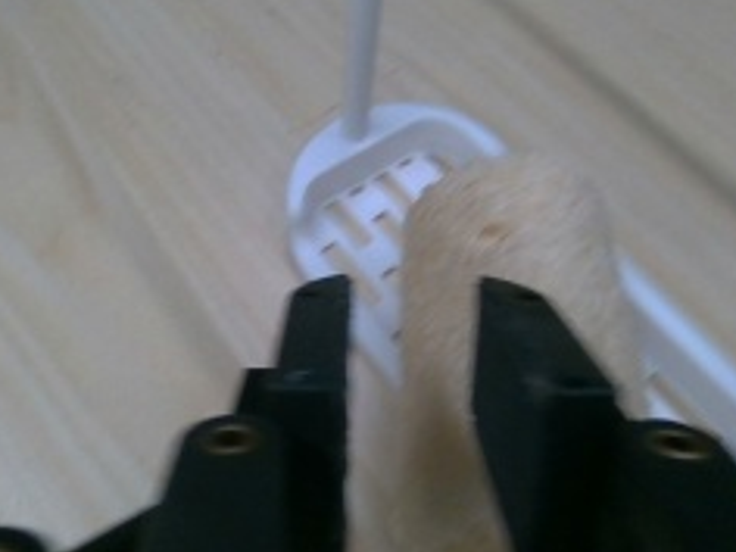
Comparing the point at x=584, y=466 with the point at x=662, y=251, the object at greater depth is the point at x=662, y=251.
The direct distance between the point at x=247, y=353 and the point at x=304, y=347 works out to 94mm.
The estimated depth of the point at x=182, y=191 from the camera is 196mm.
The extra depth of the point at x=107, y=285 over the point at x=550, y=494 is 104mm.
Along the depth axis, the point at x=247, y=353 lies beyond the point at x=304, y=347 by 90mm.
